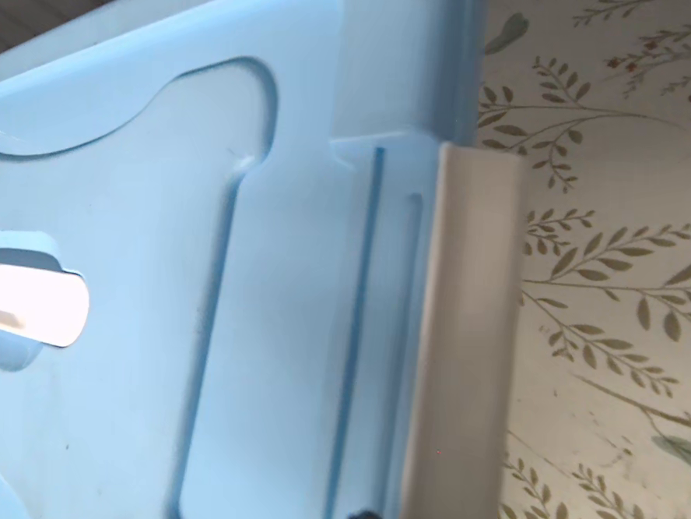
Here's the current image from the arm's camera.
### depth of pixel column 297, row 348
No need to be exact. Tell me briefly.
Estimated at 13 centimetres.

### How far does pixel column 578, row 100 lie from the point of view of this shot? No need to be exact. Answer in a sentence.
I'd say 30 centimetres.

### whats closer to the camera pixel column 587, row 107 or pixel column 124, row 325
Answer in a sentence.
That would be pixel column 124, row 325.

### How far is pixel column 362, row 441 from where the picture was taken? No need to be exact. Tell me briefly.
Roughly 12 centimetres from the viewpoint.

